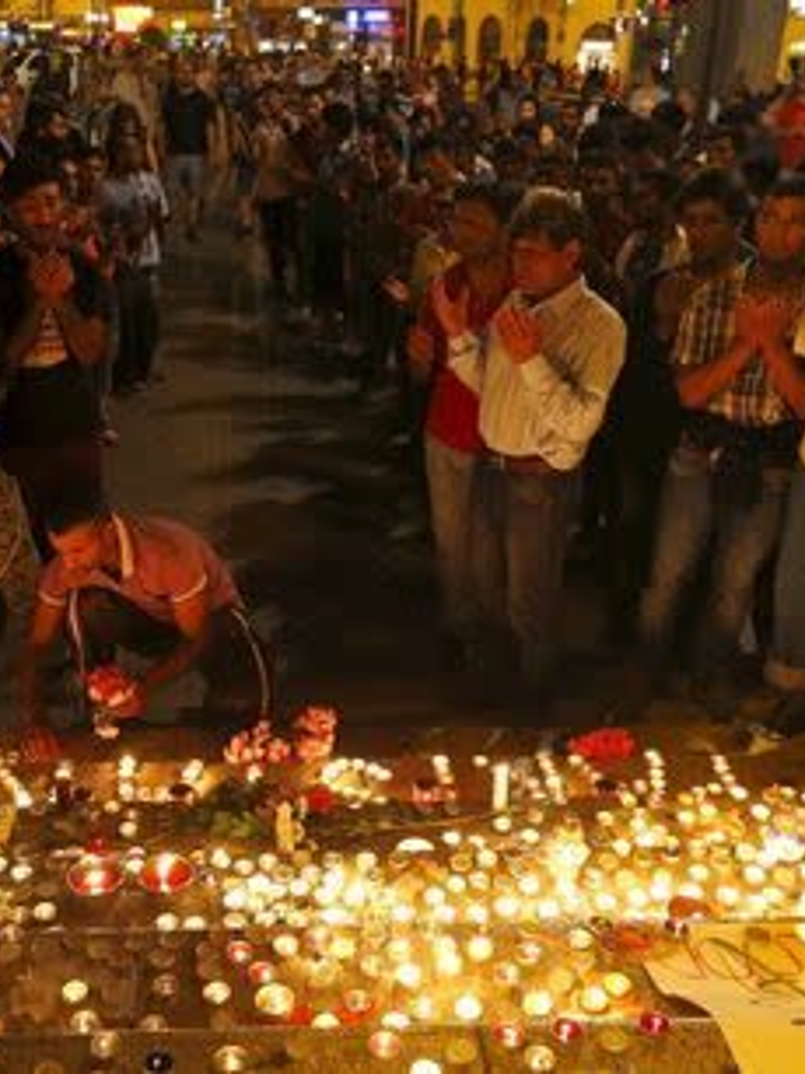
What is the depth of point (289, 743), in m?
3.467
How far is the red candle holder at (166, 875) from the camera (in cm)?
279.3
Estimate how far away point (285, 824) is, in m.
2.893
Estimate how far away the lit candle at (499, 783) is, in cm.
310.9
